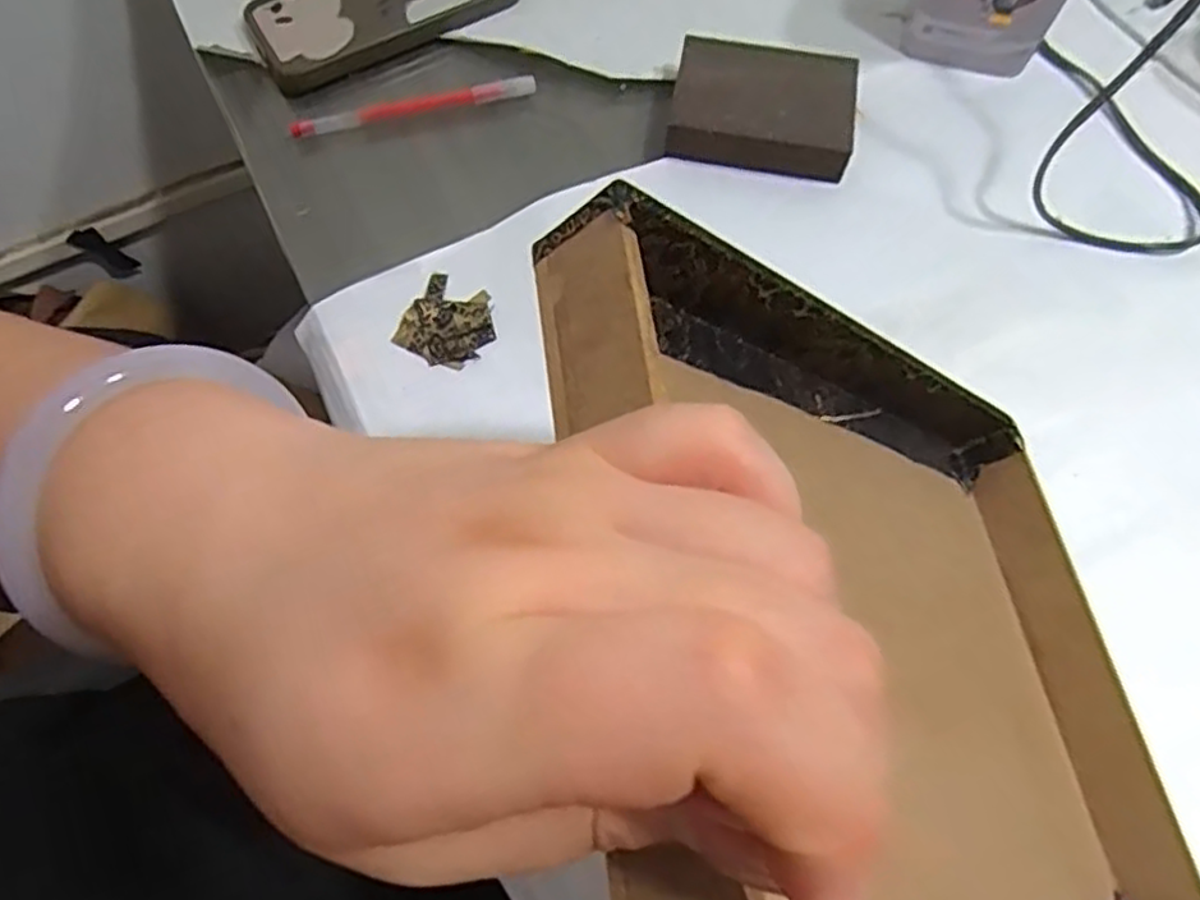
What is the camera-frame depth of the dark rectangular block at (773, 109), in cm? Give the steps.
Edge pixels: (671, 96), (855, 122)
Real size parallel to the image plane ~ 10.3 cm
Size in the image = sqrt((855 - 671)**2 + (122 - 96)**2) = 186 px
Focal length ~ 820 px
Distance from the camera = focal length * real size / size in the image = 820 * 10.3 / 186 = 45.4 cm
